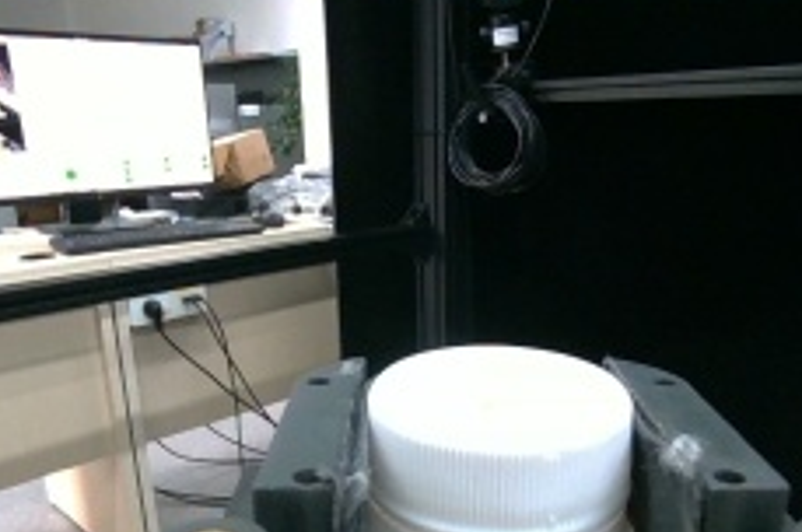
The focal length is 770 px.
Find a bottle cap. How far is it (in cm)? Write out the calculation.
Location: (499, 421)
Edges: (374, 465), (629, 472)
Size in pixels = √((629 − 374)² + (472 − 465)²) = 255 px
Physical size ≈ 2.9 cm
Depth = focal length × physical size ÷ size in pixels = 770 × 2.9 ÷ 255 = 8.8 cm
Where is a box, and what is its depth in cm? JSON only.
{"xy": [239, 148], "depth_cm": 195.9}
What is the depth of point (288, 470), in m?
0.081
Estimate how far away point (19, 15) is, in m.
4.983
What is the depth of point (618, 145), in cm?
119.8
